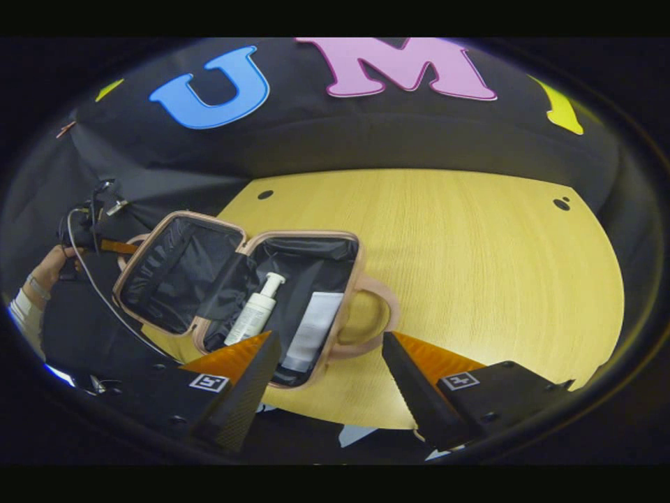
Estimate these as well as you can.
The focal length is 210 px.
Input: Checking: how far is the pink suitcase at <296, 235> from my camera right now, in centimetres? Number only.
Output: 37
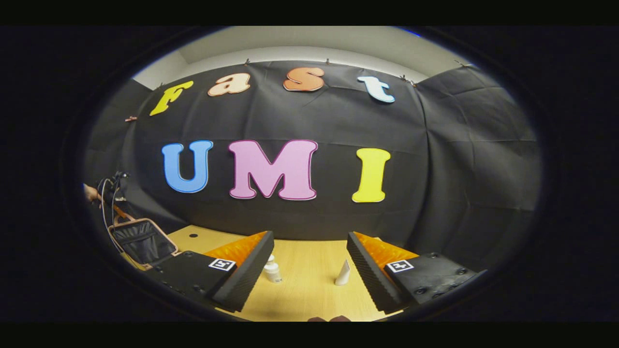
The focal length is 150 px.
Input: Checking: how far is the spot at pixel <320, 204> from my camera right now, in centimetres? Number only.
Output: 63
